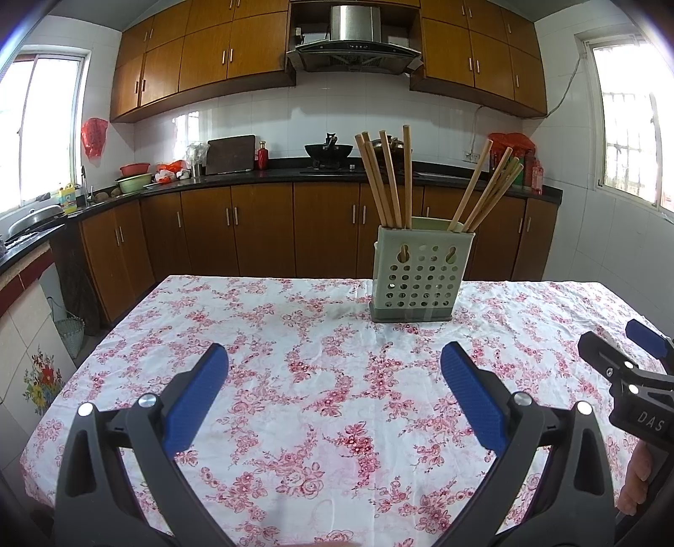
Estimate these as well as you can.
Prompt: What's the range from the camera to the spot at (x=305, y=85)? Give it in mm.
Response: 1576mm

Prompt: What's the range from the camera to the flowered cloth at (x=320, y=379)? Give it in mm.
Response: 269mm

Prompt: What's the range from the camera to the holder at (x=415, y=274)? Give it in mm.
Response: 335mm

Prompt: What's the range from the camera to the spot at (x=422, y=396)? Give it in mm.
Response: 243mm

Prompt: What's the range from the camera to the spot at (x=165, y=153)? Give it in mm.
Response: 1759mm

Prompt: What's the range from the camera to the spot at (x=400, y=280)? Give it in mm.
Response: 339mm

